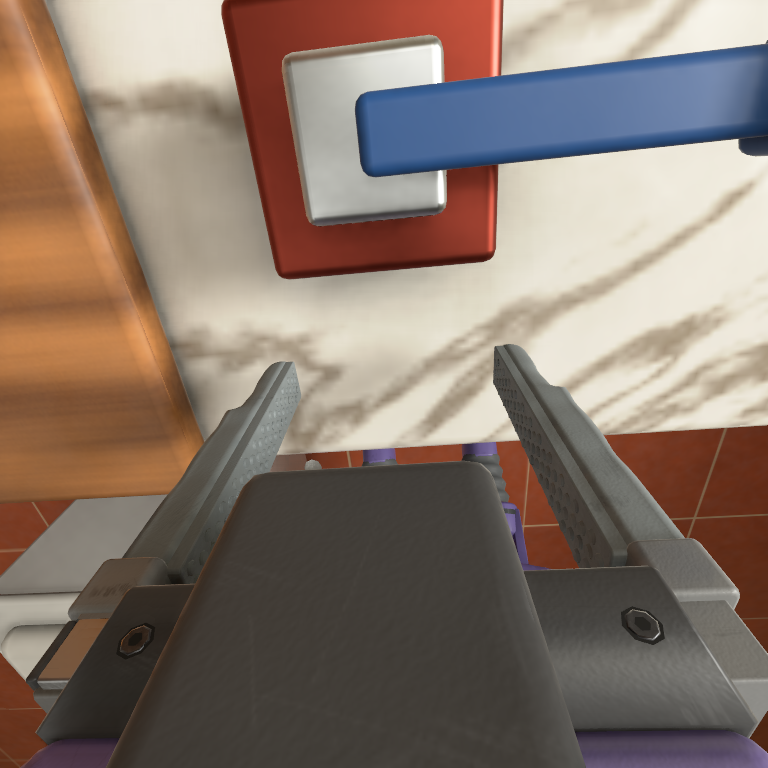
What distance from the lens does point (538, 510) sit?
4.775 feet

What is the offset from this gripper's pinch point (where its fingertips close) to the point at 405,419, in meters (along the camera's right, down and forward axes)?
(0.007, 0.024, 0.052)

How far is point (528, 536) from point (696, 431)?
2.154 ft

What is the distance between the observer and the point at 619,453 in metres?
1.332

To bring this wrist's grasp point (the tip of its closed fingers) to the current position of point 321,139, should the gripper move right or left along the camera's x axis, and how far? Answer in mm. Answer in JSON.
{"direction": "left", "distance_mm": 19}

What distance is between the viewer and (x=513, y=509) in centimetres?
67.5

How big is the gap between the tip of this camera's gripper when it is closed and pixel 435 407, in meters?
0.056

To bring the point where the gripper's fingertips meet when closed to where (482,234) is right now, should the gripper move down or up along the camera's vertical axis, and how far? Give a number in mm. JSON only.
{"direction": "up", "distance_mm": 39}

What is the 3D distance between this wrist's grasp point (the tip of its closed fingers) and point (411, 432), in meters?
0.065

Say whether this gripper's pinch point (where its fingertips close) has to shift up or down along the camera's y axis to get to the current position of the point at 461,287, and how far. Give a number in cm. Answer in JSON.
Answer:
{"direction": "up", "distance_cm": 3.9}

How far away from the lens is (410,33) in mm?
100

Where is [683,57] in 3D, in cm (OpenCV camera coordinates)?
(5.8, -6.4, 7.9)

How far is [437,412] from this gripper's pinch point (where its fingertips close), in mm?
59

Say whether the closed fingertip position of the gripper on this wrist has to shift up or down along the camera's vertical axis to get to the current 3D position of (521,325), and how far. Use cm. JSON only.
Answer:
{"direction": "up", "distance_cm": 2.3}

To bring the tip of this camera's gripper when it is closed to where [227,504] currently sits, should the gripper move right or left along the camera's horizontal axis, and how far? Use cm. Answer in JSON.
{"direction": "left", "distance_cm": 4.3}

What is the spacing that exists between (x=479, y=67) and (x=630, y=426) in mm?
190

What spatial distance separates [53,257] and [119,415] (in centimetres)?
7.5

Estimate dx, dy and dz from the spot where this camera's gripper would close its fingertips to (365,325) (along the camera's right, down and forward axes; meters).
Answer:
(-0.013, -0.023, 0.028)

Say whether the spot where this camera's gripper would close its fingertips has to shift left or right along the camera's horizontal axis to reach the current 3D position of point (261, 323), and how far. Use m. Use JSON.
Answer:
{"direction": "left", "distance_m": 0.064}

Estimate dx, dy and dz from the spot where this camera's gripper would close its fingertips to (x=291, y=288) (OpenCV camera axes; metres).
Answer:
(-0.047, -0.039, 0.021)
